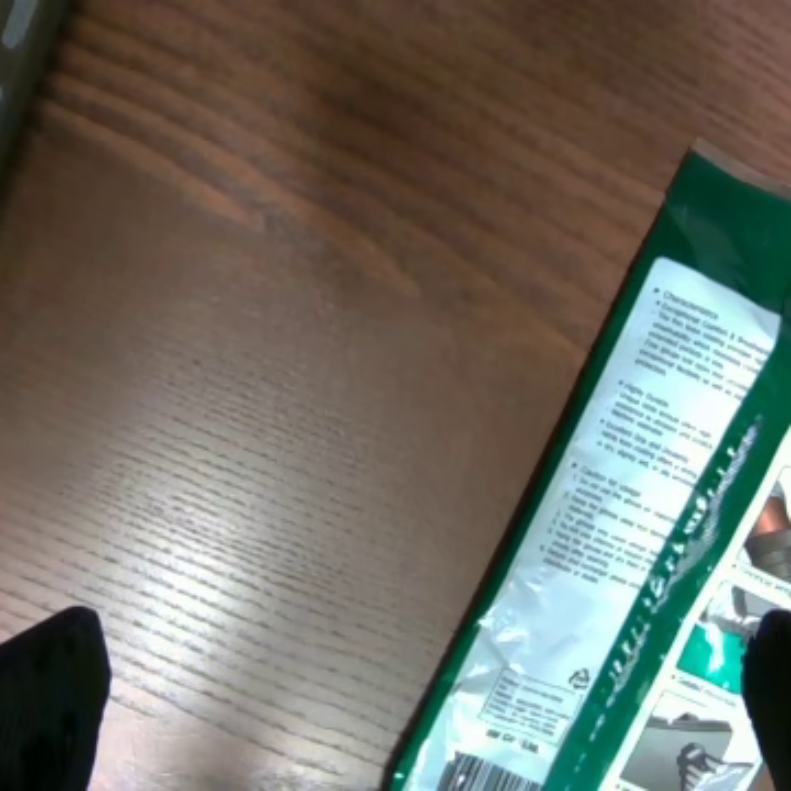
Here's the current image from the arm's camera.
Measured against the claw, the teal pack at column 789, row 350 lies right.
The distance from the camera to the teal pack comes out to 25.5 centimetres.
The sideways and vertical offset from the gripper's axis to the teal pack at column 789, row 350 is 13.3 centimetres to the right and 2.5 centimetres down.
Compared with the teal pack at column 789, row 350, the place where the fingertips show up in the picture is lower.
